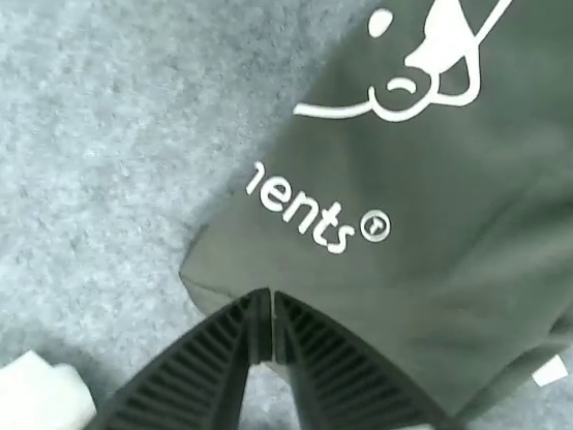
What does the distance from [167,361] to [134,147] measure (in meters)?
0.143

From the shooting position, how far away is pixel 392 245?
0.668 ft

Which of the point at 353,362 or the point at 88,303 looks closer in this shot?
the point at 353,362

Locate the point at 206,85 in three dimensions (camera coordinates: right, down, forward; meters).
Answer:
(-0.036, -0.058, 0.211)

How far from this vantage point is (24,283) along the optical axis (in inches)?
9.50

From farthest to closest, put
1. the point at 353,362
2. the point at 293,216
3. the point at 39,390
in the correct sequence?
1. the point at 39,390
2. the point at 293,216
3. the point at 353,362

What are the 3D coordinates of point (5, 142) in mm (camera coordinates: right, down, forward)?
(-134, -35, 227)

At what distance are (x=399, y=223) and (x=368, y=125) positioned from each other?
0.045m

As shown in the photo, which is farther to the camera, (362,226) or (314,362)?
(362,226)

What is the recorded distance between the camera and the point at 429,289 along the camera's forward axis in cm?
20.9

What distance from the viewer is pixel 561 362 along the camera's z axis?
218mm

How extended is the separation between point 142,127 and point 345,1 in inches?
4.17

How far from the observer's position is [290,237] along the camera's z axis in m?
0.202

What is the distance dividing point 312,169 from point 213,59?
0.219 feet

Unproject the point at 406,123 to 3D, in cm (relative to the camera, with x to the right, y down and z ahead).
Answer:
(5.1, -3.8, 19.6)

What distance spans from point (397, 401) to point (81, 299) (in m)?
0.198

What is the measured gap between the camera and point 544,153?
0.660 ft

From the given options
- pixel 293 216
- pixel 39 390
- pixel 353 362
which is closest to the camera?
pixel 353 362

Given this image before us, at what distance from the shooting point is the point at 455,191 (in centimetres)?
20.6

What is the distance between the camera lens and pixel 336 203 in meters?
0.198

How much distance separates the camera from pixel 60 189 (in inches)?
9.00

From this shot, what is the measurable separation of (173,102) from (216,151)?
0.029 meters

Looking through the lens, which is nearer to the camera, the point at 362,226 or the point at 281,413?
the point at 362,226
